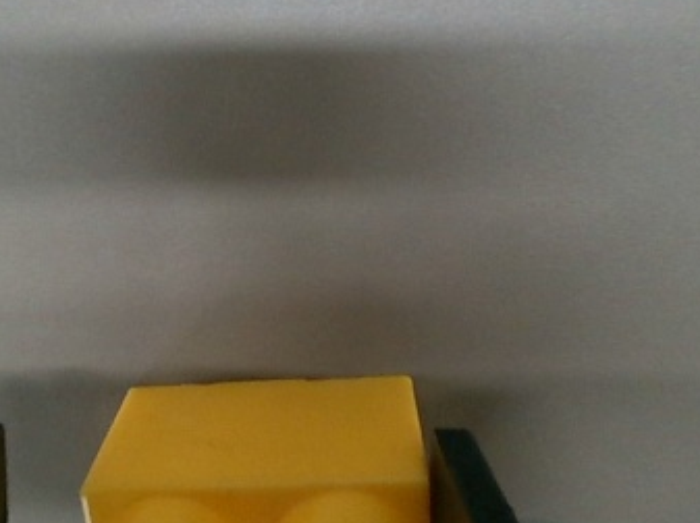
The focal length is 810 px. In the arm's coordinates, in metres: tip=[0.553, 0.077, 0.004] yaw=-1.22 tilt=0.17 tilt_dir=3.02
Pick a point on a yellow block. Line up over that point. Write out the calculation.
Yellow block: pixel (258, 497)
Where the gripper would land: (219, 452)
Gap right in the image ≈ 0.011 m
Gap up in the image ≈ 0.007 m (as if seen from straight overhead; perspective puts the point's pixel below the landing spot)
Image right, in the arm's axes = (cos(yaw), sin(yaw)) = (cos(-1.22), sin(-1.22)) = (0.344, -0.939)
Image up, in the arm's axes = (-sin(yaw), cos(yaw)) = (0.939, 0.344)
Move = gap right × image right + gap up × image up = 0.011 × (0.344, -0.939) + 0.007 × (0.939, 0.344) = (0.010, -0.008) m
Goal = tip + move = (0.553, 0.077) + (0.010, -0.008) = (0.563, 0.069) m
Length of the move = √(0.010² + (-0.008)²) = 0.013 m
Already lined up (within 0.02 m)? 0.013 < 0.02, so yes
